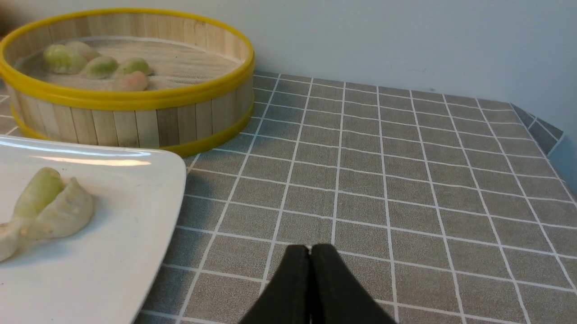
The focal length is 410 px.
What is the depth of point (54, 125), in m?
0.365
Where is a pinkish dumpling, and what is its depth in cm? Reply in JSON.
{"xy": [133, 82], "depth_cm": 45.0}
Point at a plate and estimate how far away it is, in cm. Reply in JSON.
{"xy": [77, 279], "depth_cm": 27.3}
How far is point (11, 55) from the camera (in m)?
0.418
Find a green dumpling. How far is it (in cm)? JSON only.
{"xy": [101, 68], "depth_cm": 46.3}
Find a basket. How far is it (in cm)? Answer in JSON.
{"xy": [181, 117], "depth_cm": 37.8}
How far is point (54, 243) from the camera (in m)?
0.297
